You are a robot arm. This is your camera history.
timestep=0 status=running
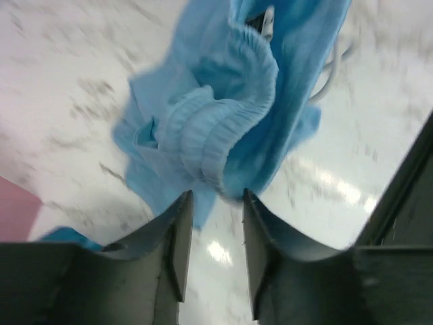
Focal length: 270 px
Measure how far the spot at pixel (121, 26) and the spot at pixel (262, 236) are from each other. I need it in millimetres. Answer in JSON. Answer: {"value_mm": 488}
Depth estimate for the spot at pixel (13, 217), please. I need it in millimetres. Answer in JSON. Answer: {"value_mm": 349}
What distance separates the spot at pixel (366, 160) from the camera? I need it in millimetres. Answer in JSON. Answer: {"value_mm": 379}
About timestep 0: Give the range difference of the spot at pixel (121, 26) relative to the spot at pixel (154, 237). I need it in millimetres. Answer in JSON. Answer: {"value_mm": 371}
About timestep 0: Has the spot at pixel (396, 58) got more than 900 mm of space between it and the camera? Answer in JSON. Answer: {"value": false}
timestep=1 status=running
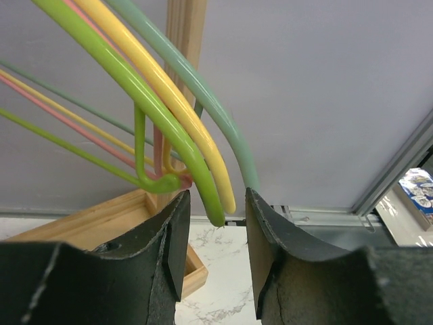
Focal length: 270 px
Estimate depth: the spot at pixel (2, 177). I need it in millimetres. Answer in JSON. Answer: {"value_mm": 529}
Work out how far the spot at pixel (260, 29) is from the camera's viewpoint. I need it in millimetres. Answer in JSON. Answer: {"value_mm": 393}
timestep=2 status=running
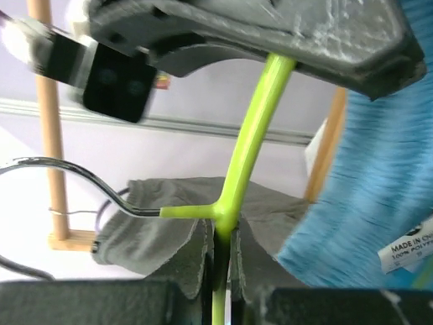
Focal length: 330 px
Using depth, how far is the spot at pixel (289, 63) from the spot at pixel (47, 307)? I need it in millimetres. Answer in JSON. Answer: {"value_mm": 81}
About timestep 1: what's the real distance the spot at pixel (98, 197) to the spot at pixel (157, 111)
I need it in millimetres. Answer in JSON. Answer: {"value_mm": 534}
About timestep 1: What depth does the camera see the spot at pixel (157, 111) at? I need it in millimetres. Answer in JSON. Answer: {"value_mm": 130}
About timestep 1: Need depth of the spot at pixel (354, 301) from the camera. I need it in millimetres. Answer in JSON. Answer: {"value_mm": 34}
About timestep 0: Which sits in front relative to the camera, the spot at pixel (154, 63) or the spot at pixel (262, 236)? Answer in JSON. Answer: {"value": "spot at pixel (262, 236)"}
